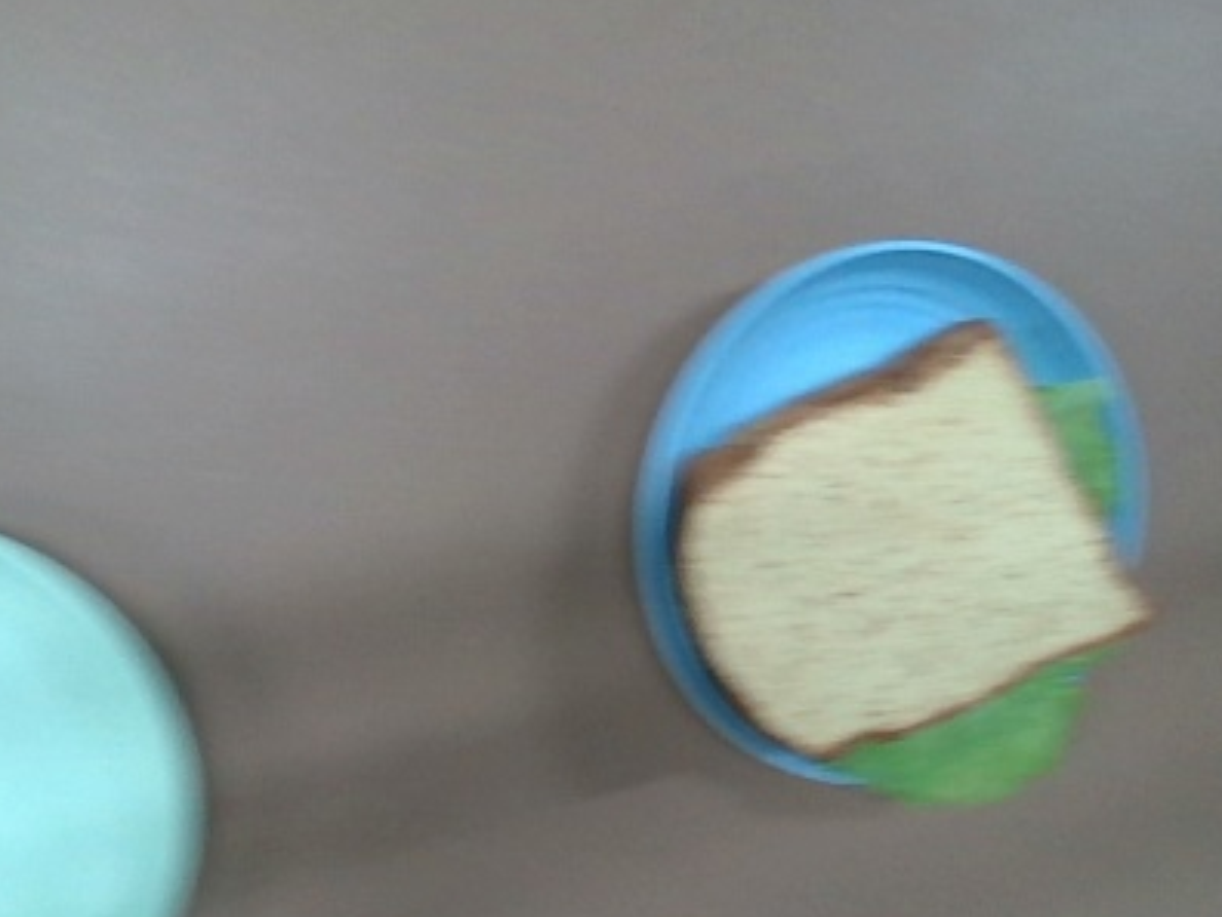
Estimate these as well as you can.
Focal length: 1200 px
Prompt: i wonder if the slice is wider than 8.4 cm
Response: yes

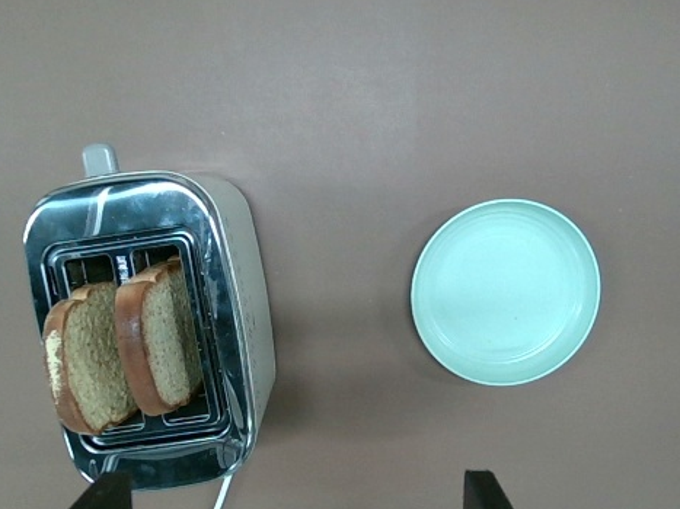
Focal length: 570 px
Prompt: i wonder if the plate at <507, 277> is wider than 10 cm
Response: yes

